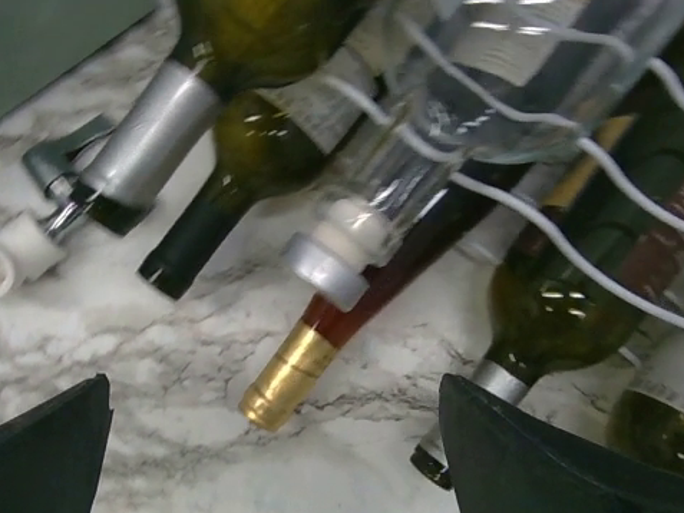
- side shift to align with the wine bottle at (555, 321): Right: 0.135 metres
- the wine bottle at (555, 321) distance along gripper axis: 0.095 metres
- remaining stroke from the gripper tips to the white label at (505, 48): 0.101 metres
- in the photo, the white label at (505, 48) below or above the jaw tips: Above
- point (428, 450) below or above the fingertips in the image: Below
